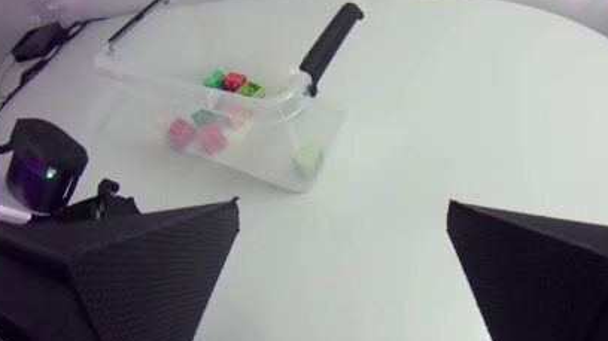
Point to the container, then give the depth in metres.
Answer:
(130, 27), 0.361 metres

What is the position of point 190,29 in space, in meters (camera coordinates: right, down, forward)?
(-0.176, -0.203, 0.454)

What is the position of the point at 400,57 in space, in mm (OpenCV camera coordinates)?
(152, -180, 504)

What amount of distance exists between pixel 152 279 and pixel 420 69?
19.70 inches

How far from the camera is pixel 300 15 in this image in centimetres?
36.8

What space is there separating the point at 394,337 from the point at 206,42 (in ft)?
1.533

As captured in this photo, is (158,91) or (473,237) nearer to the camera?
(473,237)

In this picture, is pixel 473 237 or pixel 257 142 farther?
pixel 257 142

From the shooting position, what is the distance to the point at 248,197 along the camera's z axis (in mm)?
412

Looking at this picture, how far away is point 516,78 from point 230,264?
48.4 cm

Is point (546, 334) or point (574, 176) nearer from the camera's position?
point (546, 334)

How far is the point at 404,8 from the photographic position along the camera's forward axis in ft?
1.908

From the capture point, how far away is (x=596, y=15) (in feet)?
1.681

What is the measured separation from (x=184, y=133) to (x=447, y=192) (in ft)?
1.094

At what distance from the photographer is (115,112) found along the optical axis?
1.827 ft

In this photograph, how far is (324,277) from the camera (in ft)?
1.126

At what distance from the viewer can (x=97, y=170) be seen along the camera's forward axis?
485 mm

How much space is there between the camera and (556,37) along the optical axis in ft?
1.546
